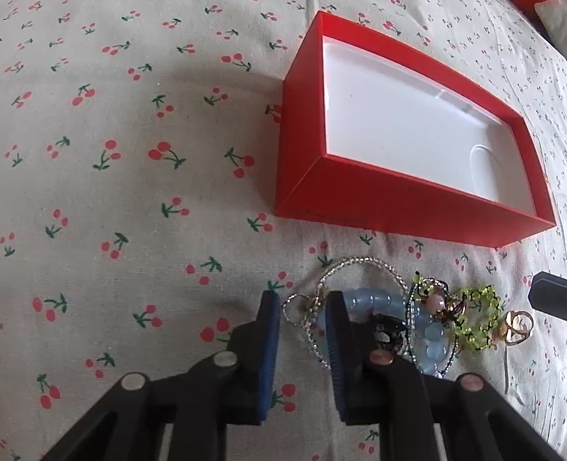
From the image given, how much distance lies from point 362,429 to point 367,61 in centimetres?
19.2

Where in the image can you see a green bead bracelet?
[481,317]

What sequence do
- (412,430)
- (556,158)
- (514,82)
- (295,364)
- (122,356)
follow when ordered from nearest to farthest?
(412,430) → (122,356) → (295,364) → (556,158) → (514,82)

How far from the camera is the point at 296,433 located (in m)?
0.115

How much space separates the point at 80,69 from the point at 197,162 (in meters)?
0.102

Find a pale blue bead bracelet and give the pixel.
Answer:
(374, 300)

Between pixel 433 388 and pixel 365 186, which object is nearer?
pixel 433 388

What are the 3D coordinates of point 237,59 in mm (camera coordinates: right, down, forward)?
(-29, -102, 160)

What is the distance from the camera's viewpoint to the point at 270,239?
139 millimetres

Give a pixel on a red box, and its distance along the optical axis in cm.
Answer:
(339, 191), 11.7 cm

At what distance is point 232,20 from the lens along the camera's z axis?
168 mm

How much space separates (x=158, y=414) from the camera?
0.064 meters

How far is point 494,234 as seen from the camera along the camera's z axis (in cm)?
15.8

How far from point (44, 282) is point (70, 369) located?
3.9 cm

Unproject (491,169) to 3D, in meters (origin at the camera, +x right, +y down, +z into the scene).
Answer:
(0.133, -0.039, 0.158)

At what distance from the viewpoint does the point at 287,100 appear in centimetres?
15.1

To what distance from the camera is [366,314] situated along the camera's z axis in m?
0.141

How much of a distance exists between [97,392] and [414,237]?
182mm

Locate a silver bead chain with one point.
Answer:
(353, 266)

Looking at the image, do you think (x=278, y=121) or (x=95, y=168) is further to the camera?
(x=278, y=121)

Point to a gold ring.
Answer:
(517, 326)

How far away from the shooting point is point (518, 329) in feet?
0.559
